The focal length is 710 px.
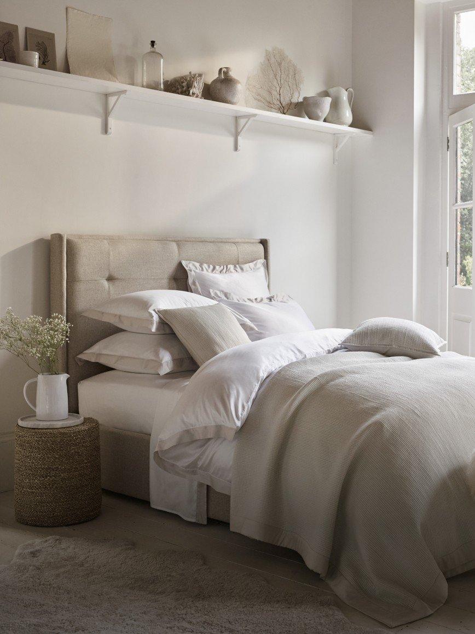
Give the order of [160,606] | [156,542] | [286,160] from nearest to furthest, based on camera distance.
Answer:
[160,606] < [156,542] < [286,160]

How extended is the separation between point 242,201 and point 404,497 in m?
2.49

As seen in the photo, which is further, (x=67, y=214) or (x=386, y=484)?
(x=67, y=214)

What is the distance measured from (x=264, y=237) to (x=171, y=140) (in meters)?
0.93

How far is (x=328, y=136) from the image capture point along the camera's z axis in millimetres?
4793

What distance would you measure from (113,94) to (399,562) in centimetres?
245

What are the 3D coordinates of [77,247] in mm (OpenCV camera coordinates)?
(-723, -313, 3188)

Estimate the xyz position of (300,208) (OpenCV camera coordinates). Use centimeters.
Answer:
(41, -71, 462)

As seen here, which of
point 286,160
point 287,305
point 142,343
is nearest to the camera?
point 142,343

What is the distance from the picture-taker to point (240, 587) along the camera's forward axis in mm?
2172

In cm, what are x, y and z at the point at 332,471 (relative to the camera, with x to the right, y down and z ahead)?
(30, 48, 220)

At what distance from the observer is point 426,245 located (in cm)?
483

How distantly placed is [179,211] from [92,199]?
569 mm

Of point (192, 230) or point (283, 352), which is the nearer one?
point (283, 352)

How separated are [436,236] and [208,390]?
2.83 metres

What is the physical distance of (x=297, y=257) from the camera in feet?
15.2

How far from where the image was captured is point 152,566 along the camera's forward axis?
232 cm

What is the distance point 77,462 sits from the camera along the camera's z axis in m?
2.73

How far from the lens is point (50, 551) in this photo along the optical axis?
2.43 meters

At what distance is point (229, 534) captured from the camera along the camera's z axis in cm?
264

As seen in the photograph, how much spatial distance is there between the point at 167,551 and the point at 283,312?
5.13 feet

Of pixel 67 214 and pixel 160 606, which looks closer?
pixel 160 606

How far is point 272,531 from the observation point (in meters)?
2.36
